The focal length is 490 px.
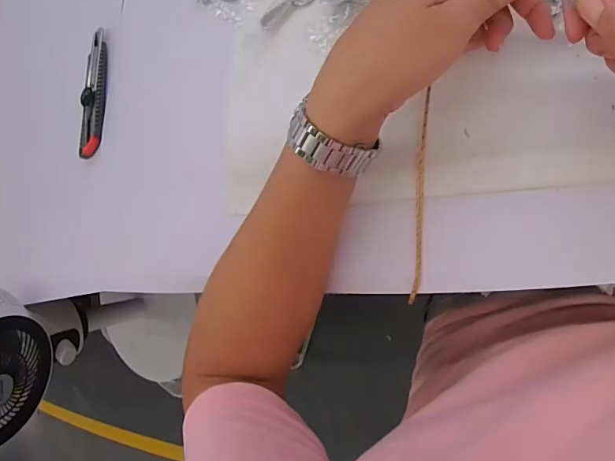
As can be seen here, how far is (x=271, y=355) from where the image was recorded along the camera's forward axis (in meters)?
0.351

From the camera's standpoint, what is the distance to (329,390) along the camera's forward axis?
4.028 feet

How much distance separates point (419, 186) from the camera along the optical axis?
1.112ft

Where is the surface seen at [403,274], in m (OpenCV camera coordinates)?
(0.069, 0.032, 0.347)

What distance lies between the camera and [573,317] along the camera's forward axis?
39.8cm

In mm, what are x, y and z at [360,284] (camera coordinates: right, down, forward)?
(40, 41, 366)

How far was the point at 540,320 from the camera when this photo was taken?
416 millimetres

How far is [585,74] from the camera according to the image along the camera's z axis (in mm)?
288

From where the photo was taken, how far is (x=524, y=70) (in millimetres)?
309

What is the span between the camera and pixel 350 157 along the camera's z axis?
0.283 metres

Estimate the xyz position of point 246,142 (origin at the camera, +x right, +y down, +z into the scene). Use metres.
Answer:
(-0.058, -0.077, 0.430)

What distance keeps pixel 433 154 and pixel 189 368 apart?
24.9 cm

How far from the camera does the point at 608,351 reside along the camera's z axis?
278 mm
